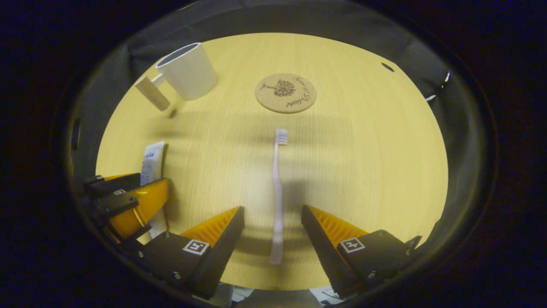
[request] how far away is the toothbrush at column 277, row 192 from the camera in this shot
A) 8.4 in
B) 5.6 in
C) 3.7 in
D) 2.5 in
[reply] B)
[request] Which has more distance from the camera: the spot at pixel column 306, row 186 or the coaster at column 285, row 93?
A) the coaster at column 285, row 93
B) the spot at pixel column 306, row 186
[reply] A)
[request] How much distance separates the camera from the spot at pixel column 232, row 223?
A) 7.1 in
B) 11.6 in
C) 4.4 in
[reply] C)
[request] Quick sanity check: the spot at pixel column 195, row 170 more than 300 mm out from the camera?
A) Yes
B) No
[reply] B)
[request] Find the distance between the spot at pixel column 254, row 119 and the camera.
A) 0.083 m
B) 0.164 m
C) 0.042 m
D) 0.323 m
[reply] B)
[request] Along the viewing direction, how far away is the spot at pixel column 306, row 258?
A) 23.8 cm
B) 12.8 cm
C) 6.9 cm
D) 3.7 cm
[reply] B)
